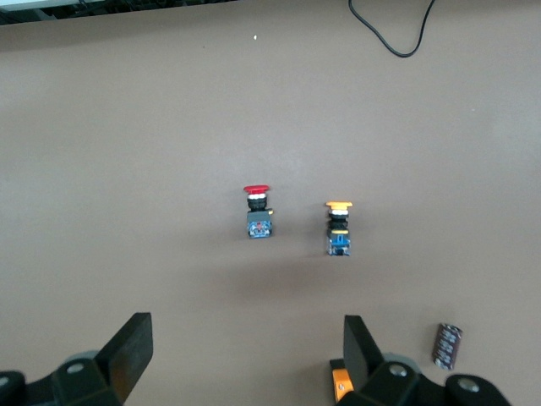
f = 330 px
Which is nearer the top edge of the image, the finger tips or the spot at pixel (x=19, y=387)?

The finger tips are closer to the top edge than the spot at pixel (x=19, y=387).

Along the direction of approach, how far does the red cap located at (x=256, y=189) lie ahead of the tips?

About 0.321 m, forward only.

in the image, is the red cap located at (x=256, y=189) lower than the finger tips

No.

